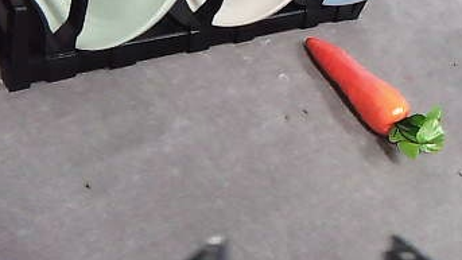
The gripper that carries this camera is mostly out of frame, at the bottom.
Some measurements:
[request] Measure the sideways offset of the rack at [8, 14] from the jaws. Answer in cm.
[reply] 20.1 centimetres to the left
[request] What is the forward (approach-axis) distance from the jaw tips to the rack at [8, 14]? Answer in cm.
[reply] Approx. 30.0 centimetres
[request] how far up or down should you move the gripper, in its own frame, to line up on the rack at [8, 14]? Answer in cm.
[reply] 0.3 centimetres up
